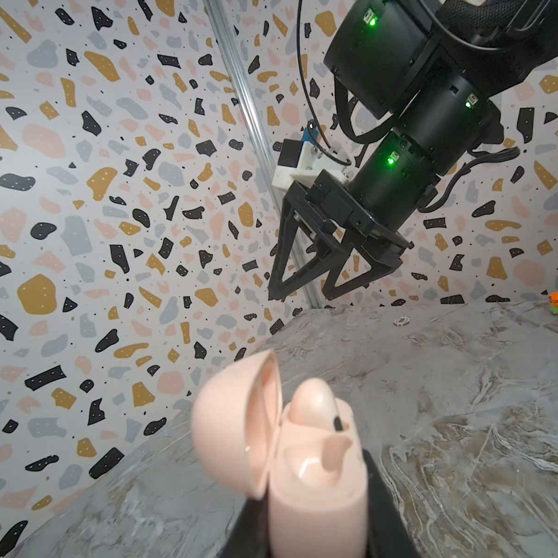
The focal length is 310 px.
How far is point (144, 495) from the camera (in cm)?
50.3
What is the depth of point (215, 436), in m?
0.063
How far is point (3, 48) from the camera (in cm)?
53.1
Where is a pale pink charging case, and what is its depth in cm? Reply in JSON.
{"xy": [271, 456], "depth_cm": 6.9}
